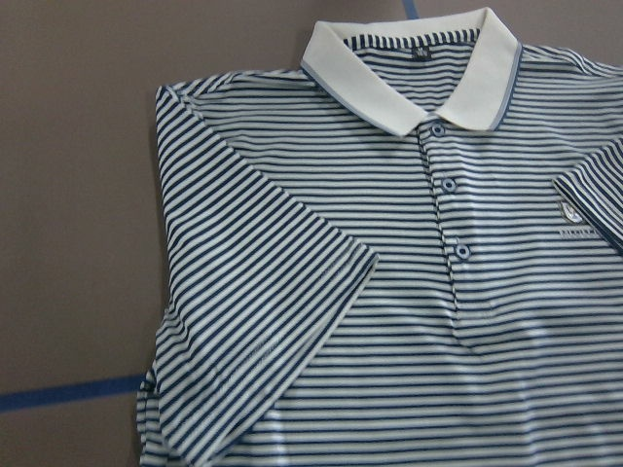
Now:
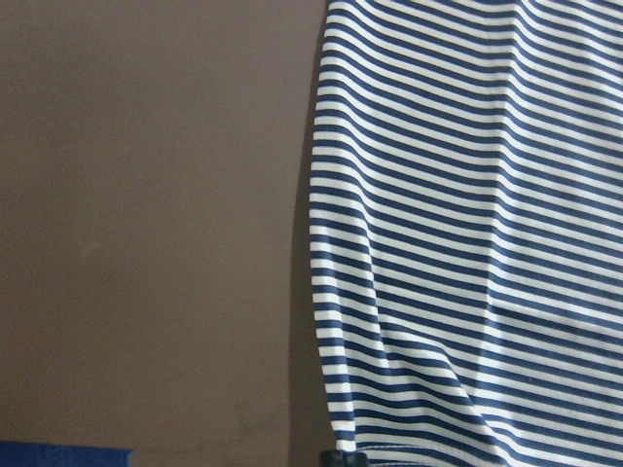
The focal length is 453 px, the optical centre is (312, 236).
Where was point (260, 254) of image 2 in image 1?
out of view
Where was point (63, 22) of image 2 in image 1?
out of view
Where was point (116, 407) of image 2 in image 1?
out of view
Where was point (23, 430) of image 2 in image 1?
out of view
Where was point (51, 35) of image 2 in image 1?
out of view
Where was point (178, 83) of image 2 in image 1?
out of view
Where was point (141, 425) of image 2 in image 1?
out of view
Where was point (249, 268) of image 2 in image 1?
out of view
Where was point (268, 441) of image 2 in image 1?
out of view
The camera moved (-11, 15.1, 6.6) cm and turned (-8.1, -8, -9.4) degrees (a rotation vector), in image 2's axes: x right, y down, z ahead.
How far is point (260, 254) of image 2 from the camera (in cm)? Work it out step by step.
In image 1: out of view, so can't triangulate
Depth ≈ 18.2 cm
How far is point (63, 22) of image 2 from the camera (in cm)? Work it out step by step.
In image 1: out of view, so can't triangulate
Depth ≈ 18.2 cm
